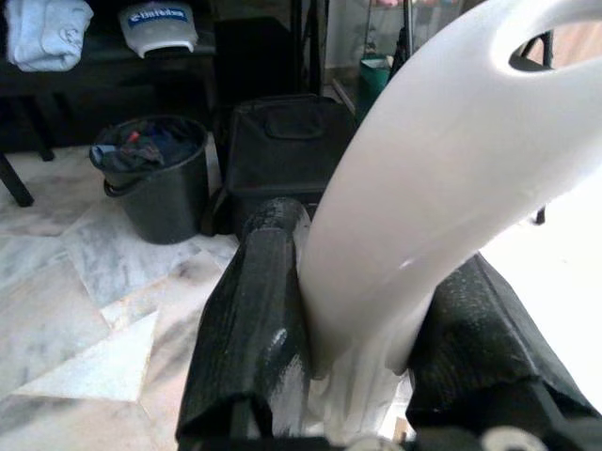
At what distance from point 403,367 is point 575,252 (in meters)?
1.226

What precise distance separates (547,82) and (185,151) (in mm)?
931

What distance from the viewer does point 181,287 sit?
955mm

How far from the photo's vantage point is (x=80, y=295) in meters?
0.938

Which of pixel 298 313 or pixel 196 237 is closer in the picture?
pixel 298 313

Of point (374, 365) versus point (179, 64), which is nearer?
point (374, 365)

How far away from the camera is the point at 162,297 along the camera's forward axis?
0.933 m

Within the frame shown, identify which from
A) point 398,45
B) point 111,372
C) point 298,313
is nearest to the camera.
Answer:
point 298,313

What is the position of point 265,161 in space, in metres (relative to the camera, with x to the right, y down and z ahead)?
(-0.084, -0.146, 0.940)

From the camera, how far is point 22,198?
3.816 feet

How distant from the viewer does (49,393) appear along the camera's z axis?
779 mm

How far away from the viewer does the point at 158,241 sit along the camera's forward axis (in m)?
1.052

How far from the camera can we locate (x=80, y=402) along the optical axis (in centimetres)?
76.6

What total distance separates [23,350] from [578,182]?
3.472 feet

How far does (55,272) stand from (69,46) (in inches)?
22.02

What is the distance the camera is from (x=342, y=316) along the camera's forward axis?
2.42 inches

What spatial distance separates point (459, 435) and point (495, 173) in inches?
1.90

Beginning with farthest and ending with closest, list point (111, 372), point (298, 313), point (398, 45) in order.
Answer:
point (398, 45) → point (111, 372) → point (298, 313)

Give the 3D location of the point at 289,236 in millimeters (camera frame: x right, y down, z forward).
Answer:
(-2, 3, 72)

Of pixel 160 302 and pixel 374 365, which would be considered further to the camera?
pixel 160 302

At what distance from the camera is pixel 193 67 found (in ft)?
3.133

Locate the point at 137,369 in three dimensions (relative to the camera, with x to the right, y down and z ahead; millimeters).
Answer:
(-346, 321, 809)

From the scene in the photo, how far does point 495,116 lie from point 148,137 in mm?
976
